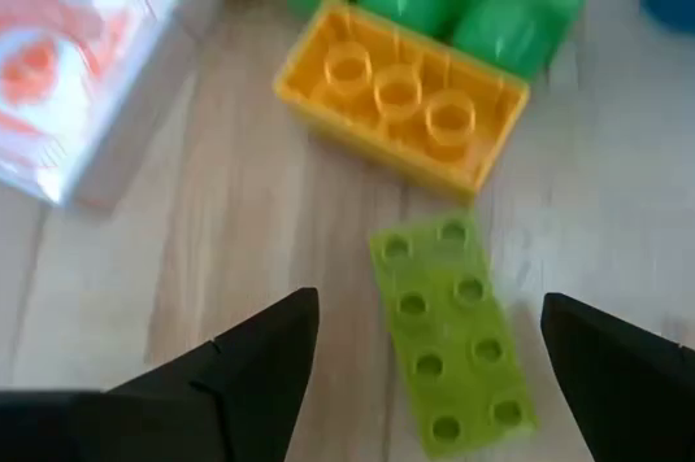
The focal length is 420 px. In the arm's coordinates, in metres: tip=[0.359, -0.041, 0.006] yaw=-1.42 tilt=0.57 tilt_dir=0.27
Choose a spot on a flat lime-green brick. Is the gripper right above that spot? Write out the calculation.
Flat lime-green brick: pixel (450, 336)
Spot straight below the gripper: (431, 307)
Offset right in the image ≈ 0.004 m
Offset up in the image ≈ -0.008 m
Image right, in the arm's axes = (cos(yaw), sin(yaw)) = (cos(-1.42), sin(-1.42)) = (0.150, -0.989)
Image up, in the arm's axes = (-sin(yaw), cos(yaw)) = (0.989, 0.150)
Move = offset right × image right + offset up × image up = 0.004 × (0.150, -0.989) + (-0.008) × (0.989, 0.150) = (-0.007, -0.005) m
Target = tip + move = (0.359, -0.041) + (-0.007, -0.005) = (0.352, -0.046) m
Distance to move = √((-0.007)² + (-0.005)²) = 0.009 m
Lined up (within 0.02 m)? 0.009 < 0.02, so yes
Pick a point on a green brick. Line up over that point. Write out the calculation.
Green brick: pixel (503, 21)
Spot straight below the gripper: (431, 307)
Offset right in the image ≈ 0.019 m
Offset up in the image ≈ 0.075 m
Image right, in the arm's axes = (cos(yaw), sin(yaw)) = (cos(-1.42), sin(-1.42)) = (0.150, -0.989)
Image up, in the arm's axes = (-sin(yaw), cos(yaw)) = (0.989, 0.150)
Move = offset right × image right + offset up × image up = 0.019 × (0.150, -0.989) + 0.075 × (0.989, 0.150) = (0.077, -0.008) m
Target = tip + move = (0.359, -0.041) + (0.077, -0.008) = (0.436, -0.049) m
Distance to move = √(0.077² + (-0.008)²) = 0.077 m
Already lined up (within 0.02 m)? 0.077 ≥ 0.02, so no
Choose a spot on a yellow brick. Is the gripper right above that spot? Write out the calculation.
Yellow brick: pixel (400, 109)
Spot straight below the gripper: (431, 307)
Offset right in the image ≈ -0.008 m
Offset up in the image ≈ 0.052 m
Image right, in the arm's axes = (cos(yaw), sin(yaw)) = (cos(-1.42), sin(-1.42)) = (0.150, -0.989)
Image up, in the arm's axes = (-sin(yaw), cos(yaw)) = (0.989, 0.150)
Move = offset right × image right + offset up × image up = -0.008 × (0.150, -0.989) + 0.052 × (0.989, 0.150) = (0.050, 0.016) m
Target = tip + move = (0.359, -0.041) + (0.050, 0.016) = (0.409, -0.025) m
Distance to move = √(0.050² + 0.016²) = 0.052 m
Lined up (within 0.02 m)? 0.052 ≥ 0.02, so no
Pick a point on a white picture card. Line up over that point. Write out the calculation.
White picture card: pixel (55, 79)
Spot straight below the gripper: (431, 307)
Offset right in the image ≈ -0.115 m
Offset up in the image ≈ 0.069 m
Image right, in the arm's axes = (cos(yaw), sin(yaw)) = (cos(-1.42), sin(-1.42)) = (0.150, -0.989)
Image up, in the arm's axes = (-sin(yaw), cos(yaw)) = (0.989, 0.150)
Move = offset right × image right + offset up × image up = -0.115 × (0.150, -0.989) + 0.069 × (0.989, 0.150) = (0.051, 0.124) m
Target = tip + move = (0.359, -0.041) + (0.051, 0.124) = (0.410, 0.083) m
Distance to move = √(0.051² + 0.124²) = 0.134 m
Already lined up (within 0.02 m)? 0.134 ≥ 0.02, so no
